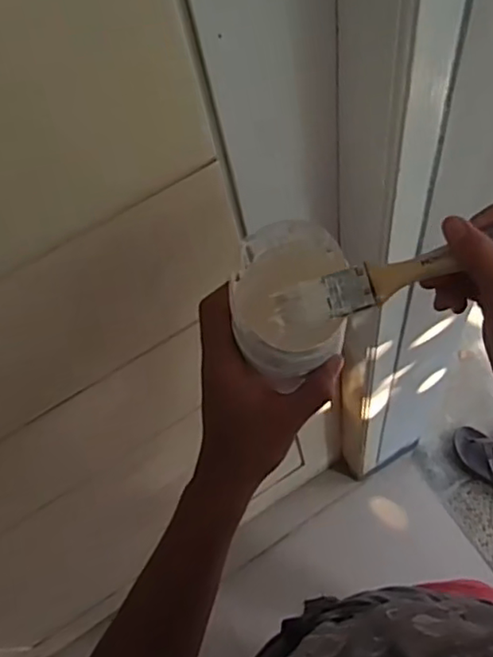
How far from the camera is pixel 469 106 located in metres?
0.475

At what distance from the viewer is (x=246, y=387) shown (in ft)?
1.551

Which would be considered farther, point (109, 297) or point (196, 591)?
point (109, 297)

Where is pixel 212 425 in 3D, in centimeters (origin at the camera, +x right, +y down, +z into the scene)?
(-2.5, 7.3, 48.3)

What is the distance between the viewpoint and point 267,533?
1.644m

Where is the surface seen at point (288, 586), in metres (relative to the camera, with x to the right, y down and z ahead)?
(0.112, 0.670, 1.672)

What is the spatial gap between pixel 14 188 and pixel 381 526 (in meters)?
1.416

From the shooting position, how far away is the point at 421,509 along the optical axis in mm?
1634

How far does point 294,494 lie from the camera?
1708 mm

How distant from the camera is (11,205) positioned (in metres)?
0.520

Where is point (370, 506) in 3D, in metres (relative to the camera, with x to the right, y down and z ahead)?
(0.330, 0.470, 1.676)

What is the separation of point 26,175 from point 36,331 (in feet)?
0.523

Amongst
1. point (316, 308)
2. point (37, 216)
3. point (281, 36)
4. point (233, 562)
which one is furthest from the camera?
point (233, 562)

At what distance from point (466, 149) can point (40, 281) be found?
1.278 feet

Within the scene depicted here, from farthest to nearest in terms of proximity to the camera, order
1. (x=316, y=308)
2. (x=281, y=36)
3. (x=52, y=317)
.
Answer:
(x=52, y=317) → (x=281, y=36) → (x=316, y=308)

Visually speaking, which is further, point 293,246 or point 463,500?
point 463,500

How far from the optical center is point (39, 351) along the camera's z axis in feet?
2.057

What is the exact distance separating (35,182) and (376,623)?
1.368 ft

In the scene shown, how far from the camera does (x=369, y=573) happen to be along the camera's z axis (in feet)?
5.405

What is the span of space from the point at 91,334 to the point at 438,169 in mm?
363

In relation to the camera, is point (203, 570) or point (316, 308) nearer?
point (316, 308)

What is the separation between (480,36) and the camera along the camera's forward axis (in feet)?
1.341

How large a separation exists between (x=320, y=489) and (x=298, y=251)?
4.415 feet
